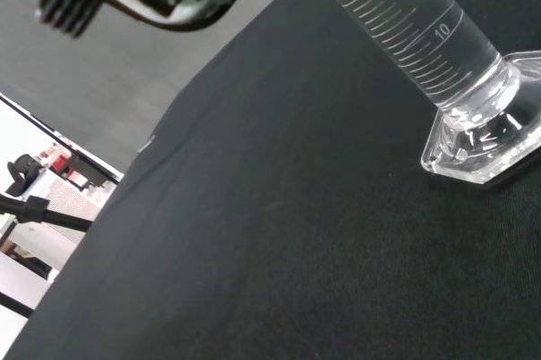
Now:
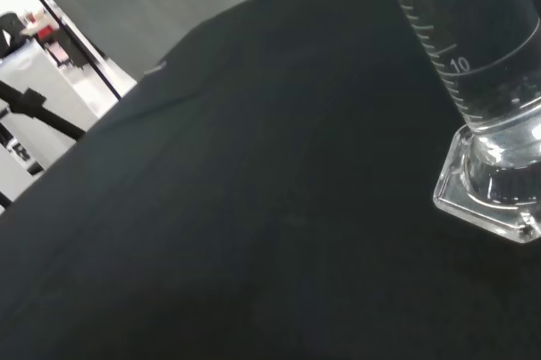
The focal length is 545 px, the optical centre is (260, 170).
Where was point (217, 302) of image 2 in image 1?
[216, 303]
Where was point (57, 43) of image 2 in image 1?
[75, 171]
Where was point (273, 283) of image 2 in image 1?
[263, 263]
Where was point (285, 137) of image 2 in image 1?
[259, 141]
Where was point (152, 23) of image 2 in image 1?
[148, 118]
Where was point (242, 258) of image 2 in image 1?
[234, 255]
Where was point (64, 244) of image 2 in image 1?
[81, 318]
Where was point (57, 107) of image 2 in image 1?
hidden
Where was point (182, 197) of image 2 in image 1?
[178, 231]
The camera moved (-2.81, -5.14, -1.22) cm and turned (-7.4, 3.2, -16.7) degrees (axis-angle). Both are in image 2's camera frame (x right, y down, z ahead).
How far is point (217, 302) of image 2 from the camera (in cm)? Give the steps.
In image 1: (216, 303)
Lens distortion: small
Corrected for the turn = (216, 303) rotated by (7.4, -3.2, 16.7) degrees = (161, 210)
Parallax in y = 210 - 302 = -92 px
Pixels from centre = 210 - 170 = 40 px
Depth = (focal length · move down - pixels from centre · move ahead) / parallax = (545 · (-5.14) - 40 · (-1.22)) / (-92) = (-2801.3 - (-48.8)) / (-92) = -2752.5 / (-92) = 29.9 cm
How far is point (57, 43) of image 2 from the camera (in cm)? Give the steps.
In image 1: (75, 171)
Lens distortion: small
Corrected for the turn = (75, 171) rotated by (7.4, -3.2, 16.7) degrees = (56, 41)
Parallax in y = 41 - 43 = -2 px, too small to triangulate
Depth by eye ≈ 655.8 cm
